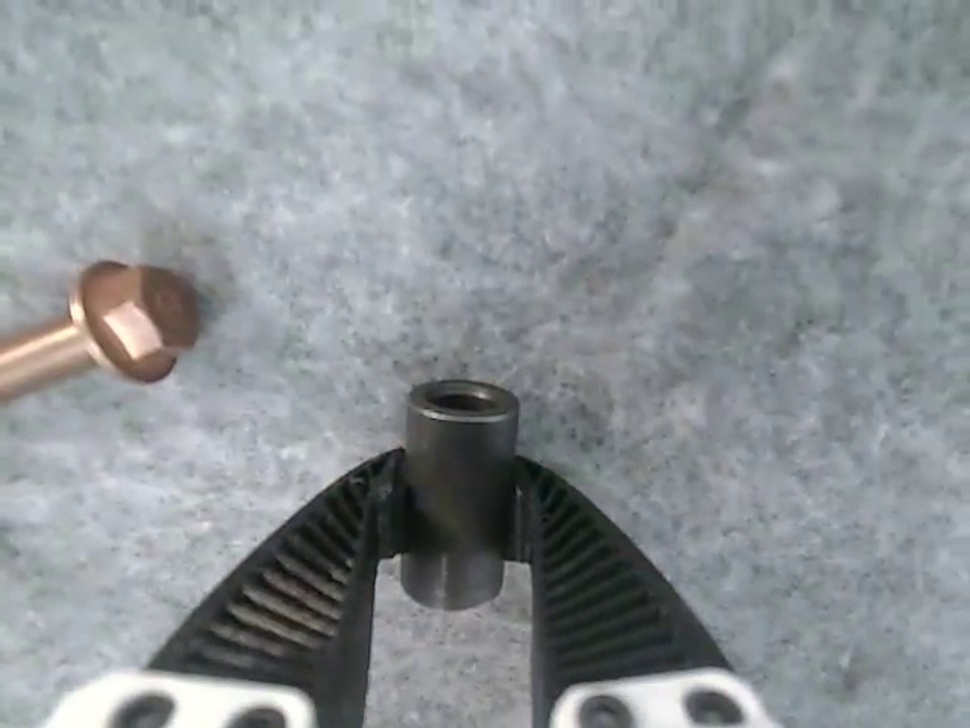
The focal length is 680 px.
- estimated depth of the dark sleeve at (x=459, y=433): 10.6 centimeters
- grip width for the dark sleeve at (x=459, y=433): 1.8 centimeters
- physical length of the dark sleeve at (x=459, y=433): 3.9 centimeters
